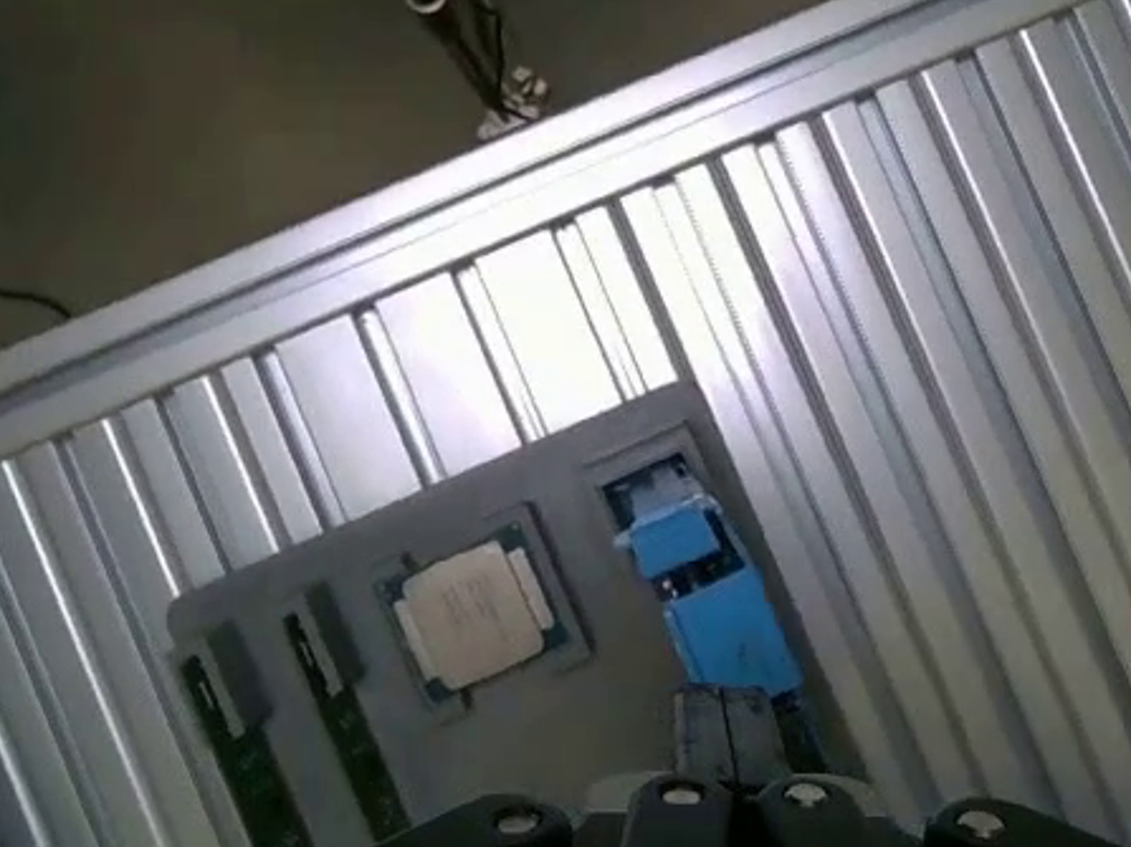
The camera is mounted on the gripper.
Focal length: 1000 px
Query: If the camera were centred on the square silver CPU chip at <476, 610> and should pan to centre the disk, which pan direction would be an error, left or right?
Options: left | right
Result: left
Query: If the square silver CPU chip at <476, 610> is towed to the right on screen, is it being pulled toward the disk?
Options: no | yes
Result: yes
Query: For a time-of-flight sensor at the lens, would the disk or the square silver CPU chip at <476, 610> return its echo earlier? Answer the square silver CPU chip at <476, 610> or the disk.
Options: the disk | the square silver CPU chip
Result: the disk
